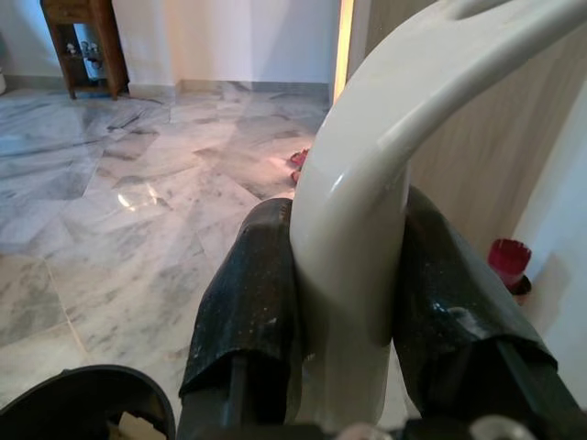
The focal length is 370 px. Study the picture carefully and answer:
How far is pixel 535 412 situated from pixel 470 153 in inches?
35.70

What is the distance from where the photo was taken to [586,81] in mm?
787

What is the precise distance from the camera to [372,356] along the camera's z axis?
0.077m

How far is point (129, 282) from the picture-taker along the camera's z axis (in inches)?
44.91

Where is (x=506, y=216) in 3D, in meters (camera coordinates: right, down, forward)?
(0.558, 0.002, 0.964)

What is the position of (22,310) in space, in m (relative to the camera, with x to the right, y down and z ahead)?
(-0.763, 0.266, 1.044)

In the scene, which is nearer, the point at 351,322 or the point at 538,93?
the point at 351,322

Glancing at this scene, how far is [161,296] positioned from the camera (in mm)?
1093

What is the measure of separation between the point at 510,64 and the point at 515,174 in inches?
38.20

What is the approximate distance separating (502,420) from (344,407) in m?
0.031

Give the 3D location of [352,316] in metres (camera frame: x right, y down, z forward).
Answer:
(0.011, 0.018, 0.067)

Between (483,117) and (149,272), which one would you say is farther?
(149,272)

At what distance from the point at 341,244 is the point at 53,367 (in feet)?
3.566

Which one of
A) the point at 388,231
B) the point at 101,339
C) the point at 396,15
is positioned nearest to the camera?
the point at 388,231

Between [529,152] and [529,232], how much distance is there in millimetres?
200

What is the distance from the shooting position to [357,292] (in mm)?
64

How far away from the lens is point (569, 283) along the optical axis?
2.586 feet

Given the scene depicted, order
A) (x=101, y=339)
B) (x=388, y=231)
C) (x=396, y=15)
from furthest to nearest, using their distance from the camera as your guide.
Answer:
(x=101, y=339), (x=396, y=15), (x=388, y=231)

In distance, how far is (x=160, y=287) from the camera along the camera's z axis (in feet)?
3.688

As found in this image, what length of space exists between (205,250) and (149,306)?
27.5cm

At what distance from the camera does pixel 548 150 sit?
33.86 inches

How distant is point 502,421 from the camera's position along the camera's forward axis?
0.241 feet

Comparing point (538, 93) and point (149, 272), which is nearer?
point (538, 93)
